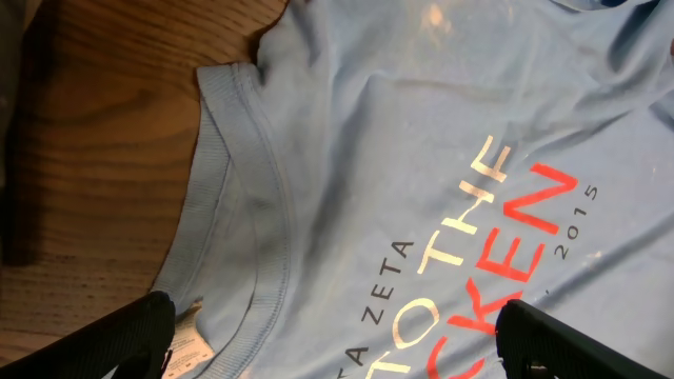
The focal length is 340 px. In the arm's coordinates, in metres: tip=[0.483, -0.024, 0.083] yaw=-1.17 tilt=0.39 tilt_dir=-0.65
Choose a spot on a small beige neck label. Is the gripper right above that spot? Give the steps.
Small beige neck label: at (193, 352)
Where the gripper would land: (279, 213)
Offset right in the picture ≈ -0.048 m
Offset up in the picture ≈ -0.070 m
Picture right, in the arm's axes = (cos(yaw), sin(yaw)) = (cos(-1.17), sin(-1.17)) = (0.390, -0.921)
Picture up, in the arm's axes = (-sin(yaw), cos(yaw)) = (0.921, 0.390)
Move = offset right × picture right + offset up × picture up = -0.048 × (0.390, -0.921) + (-0.070) × (0.921, 0.390) = (-0.083, 0.017) m
Goal = tip + move = (0.483, -0.024) + (-0.083, 0.017) = (0.400, -0.007) m
Distance to move = √((-0.083)² + 0.017²) = 0.085 m
Lined up (within 0.02 m)? 0.085 ≥ 0.02, so no
